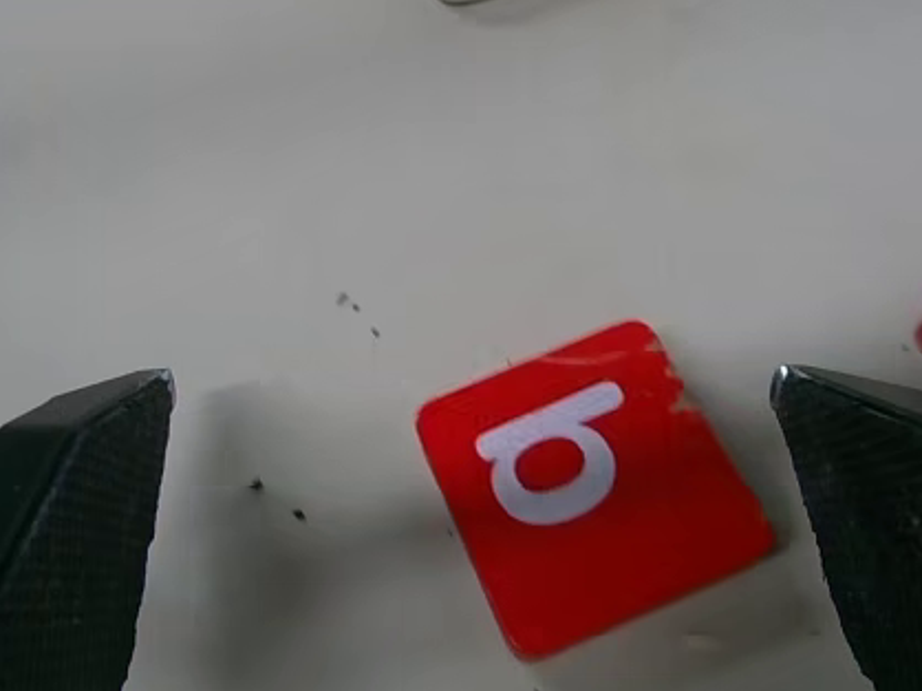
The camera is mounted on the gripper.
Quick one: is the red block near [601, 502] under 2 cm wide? no
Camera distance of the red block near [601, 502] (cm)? 9.6 cm
